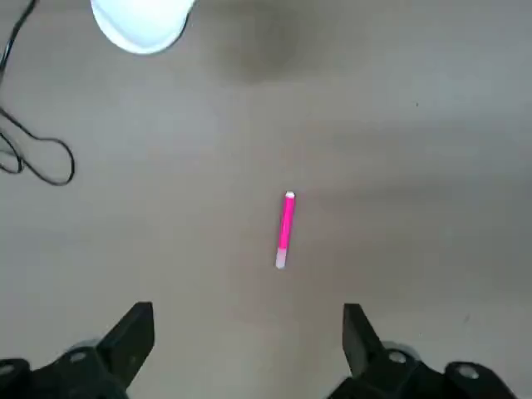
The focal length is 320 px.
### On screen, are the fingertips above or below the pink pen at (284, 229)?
below

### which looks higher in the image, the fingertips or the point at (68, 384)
the fingertips

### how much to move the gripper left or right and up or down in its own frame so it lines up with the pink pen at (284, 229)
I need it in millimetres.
30 mm to the right / 39 mm down

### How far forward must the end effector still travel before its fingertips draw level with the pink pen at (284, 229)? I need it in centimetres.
37.6 cm

